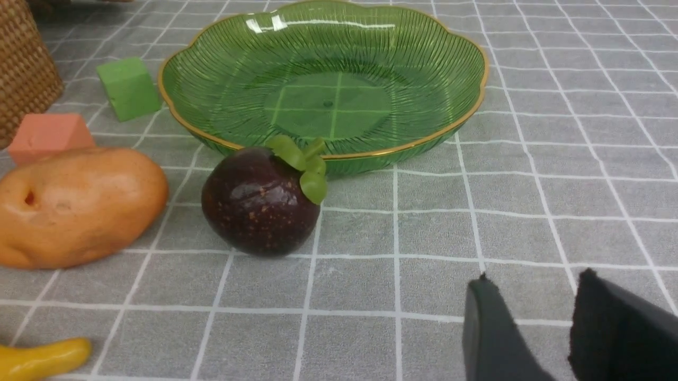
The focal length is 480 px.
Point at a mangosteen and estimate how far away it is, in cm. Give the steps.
Position in the image: (259, 204)
Opposite edges: (203, 189), (322, 200)
Size in the image = √((322 − 203)² + (200 − 189)²) = 120 px
True size ≈ 6.4 cm
Depth = focal length × true size / size in the image = 480 × 6.4 / 120 = 25.6 cm
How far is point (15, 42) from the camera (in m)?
0.36
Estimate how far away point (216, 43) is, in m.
0.42
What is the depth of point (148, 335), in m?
0.25
